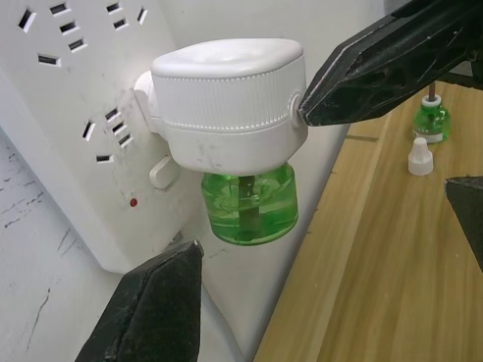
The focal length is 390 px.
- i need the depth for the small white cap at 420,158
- 37.3 cm
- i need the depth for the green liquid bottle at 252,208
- 15.4 cm
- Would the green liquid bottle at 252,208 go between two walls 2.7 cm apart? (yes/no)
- no
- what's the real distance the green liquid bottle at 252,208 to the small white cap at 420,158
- 26.4 cm
